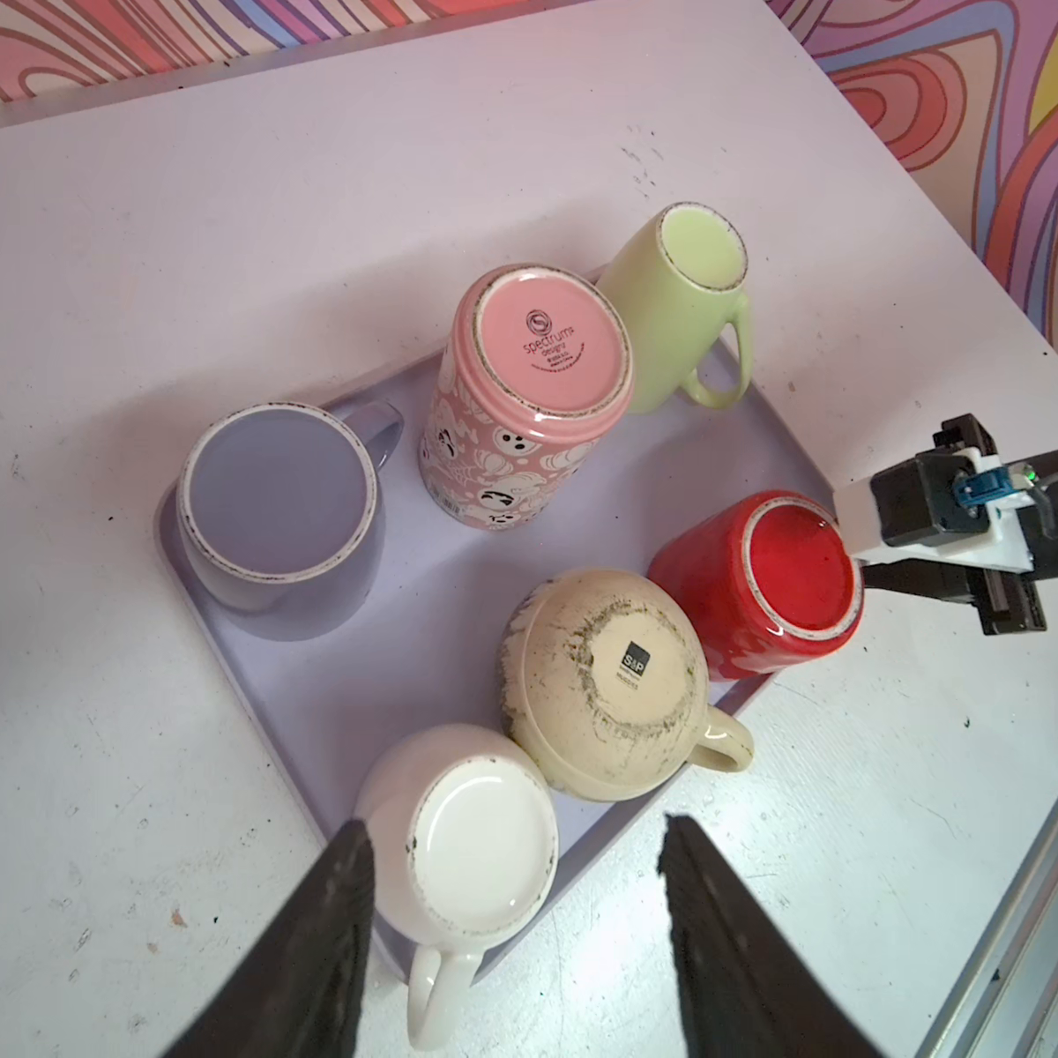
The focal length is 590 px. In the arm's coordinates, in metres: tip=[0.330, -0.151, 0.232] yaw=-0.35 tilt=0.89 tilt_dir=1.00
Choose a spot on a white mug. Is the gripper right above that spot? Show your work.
White mug: pixel (453, 806)
Going straight down, the gripper lands at: (422, 821)
Offset right in the image ≈ 0.010 m
Offset up in the image ≈ 0.004 m
Image right, in the arm's axes = (cos(yaw), sin(yaw)) = (cos(-0.35), sin(-0.35)) = (0.939, -0.343)
Image up, in the arm's axes = (-sin(yaw), cos(yaw)) = (0.343, 0.939)
Move = offset right * image right + offset up * image up = 0.010 * (0.939, -0.343) + 0.004 * (0.343, 0.939) = (0.011, 0.000) m
New position = tip + move = (0.330, -0.151) + (0.011, 0.000) = (0.341, -0.151) m
Length of the move = sqrt(0.011^2 + 0.000^2) = 0.011 m
Lined up (within 0.02 m)? 0.011 < 0.02, so yes
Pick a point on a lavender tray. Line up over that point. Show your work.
Lavender tray: pixel (394, 674)
Going straight down, the gripper lands at: (422, 821)
Offset right in the image ≈ -0.005 m
Offset up in the image ≈ 0.060 m
Image right, in the arm's axes = (cos(yaw), sin(yaw)) = (cos(-0.35), sin(-0.35)) = (0.939, -0.343)
Image up, in the arm's axes = (-sin(yaw), cos(yaw)) = (0.343, 0.939)
Move = offset right * image right + offset up * image up = -0.005 * (0.939, -0.343) + 0.060 * (0.343, 0.939) = (0.016, 0.058) m
New position = tip + move = (0.330, -0.151) + (0.016, 0.058) = (0.346, -0.093) m
Length of the move = sqrt(0.016^2 + 0.058^2) = 0.060 m
Lined up already (within 0.02 m)? 0.060 >= 0.02, so no
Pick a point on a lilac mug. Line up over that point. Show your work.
Lilac mug: pixel (277, 497)
Going straight down, the gripper lands at: (422, 821)
Offset right in the image ≈ -0.063 m
Offset up in the image ≈ 0.110 m
Image right, in the arm's axes = (cos(yaw), sin(yaw)) = (cos(-0.35), sin(-0.35)) = (0.939, -0.343)
Image up, in the arm's axes = (-sin(yaw), cos(yaw)) = (0.343, 0.939)
Move = offset right * image right + offset up * image up = -0.063 * (0.939, -0.343) + 0.110 * (0.343, 0.939) = (-0.021, 0.125) m
New position = tip + move = (0.330, -0.151) + (-0.021, 0.125) = (0.309, -0.026) m
Length of the move = sqrt((-0.021)^2 + 0.125^2) = 0.127 m
Lined up already (within 0.02 m)? 0.127 >= 0.02, so no
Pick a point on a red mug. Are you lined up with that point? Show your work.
Red mug: pixel (758, 575)
Going straight down, the gripper lands at: (422, 821)
Offset right in the image ≈ 0.159 m
Offset up in the image ≈ 0.098 m
Image right, in the arm's axes = (cos(yaw), sin(yaw)) = (cos(-0.35), sin(-0.35)) = (0.939, -0.343)
Image up, in the arm's axes = (-sin(yaw), cos(yaw)) = (0.343, 0.939)
Move = offset right * image right + offset up * image up = 0.159 * (0.939, -0.343) + 0.098 * (0.343, 0.939) = (0.183, 0.037) m
New position = tip + move = (0.330, -0.151) + (0.183, 0.037) = (0.513, -0.114) m
Length of the move = sqrt(0.183^2 + 0.037^2) = 0.187 m
Lined up (within 0.02 m)? 0.187 >= 0.02, so no
